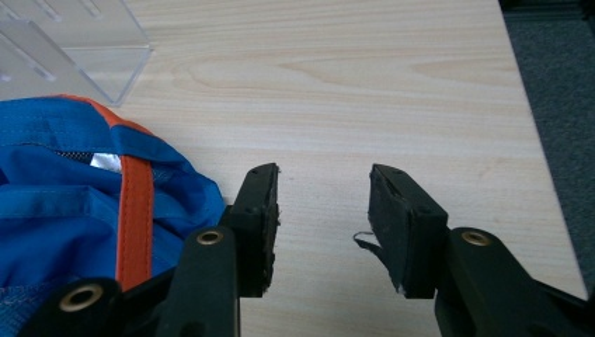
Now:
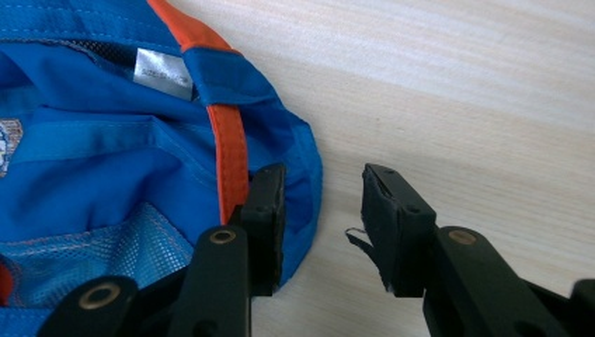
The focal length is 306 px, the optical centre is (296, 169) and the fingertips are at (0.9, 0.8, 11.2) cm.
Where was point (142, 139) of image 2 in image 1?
[78, 207]
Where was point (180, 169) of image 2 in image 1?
[110, 237]
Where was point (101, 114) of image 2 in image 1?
[46, 185]
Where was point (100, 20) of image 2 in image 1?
[69, 137]
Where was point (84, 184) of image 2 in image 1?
[17, 244]
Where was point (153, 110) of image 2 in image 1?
[92, 183]
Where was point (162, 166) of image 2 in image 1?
[92, 232]
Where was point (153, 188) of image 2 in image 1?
[81, 258]
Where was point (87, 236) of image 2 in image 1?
[1, 293]
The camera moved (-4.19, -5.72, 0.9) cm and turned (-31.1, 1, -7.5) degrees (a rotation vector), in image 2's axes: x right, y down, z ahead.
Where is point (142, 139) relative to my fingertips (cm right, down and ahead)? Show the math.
Same point in image 1: (78, 207)
Lens distortion: small
Without the rotation = (78, 207) rotated by (31.1, -1, 7.5) degrees = (52, -3)
Shift in y = -3 - 139 = -142 px
Pixels from centre = -3 - 169 = -172 px
Depth = (focal length × move down - pixels from centre × move ahead) / shift = (306 × (-5.72) - (-172) × 0.9) / (-142) = (-1750.32 - (-154.8)) / (-142) = -1595.52 / (-142) = 11.2 cm
Right of the camera = (x - centre x) × depth / focal length = (142 - 296) × 11.2 / 306 = -5.6 cm
Down from the camera = (y - centre y) × depth / focal length = (139 - 169) × 11.2 / 306 = -1.1 cm
From the fingertips = (right, down, depth) - fingertips = (-5.6, -1.1, 11.2) - (0.9, 0.8, 11.2) = (-6.5, -1.9, 0.0) cm
Between the fingers? no
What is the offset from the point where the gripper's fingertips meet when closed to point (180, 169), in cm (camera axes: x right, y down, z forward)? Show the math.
Same point in image 1: (110, 237)
Lens distortion: small
Without the rotation = (110, 237) rotated by (31.1, -1, 7.5) degrees = (96, 39)
Shift in y = 39 - 169 = -130 px
Pixels from centre = 39 - 169 = -130 px
Depth = (focal length × move down - pixels from centre × move ahead) / shift = (306 × (-5.72) - (-130) × 0.9) / (-130) = (-1750.32 - (-117)) / (-130) = -1633.32 / (-130) = 12.6 cm
Right of the camera = (x - centre x) × depth / focal length = (180 - 296) × 12.6 / 306 = -4.8 cm
Down from the camera = (y - centre y) × depth / focal length = (169 - 169) × 12.6 / 306 = 0.0 cm
From the fingertips = (right, down, depth) - fingertips = (-4.8, 0.0, 12.6) - (0.9, 0.8, 11.2) = (-5.7, -0.8, 1.4) cm
Between the fingers? no
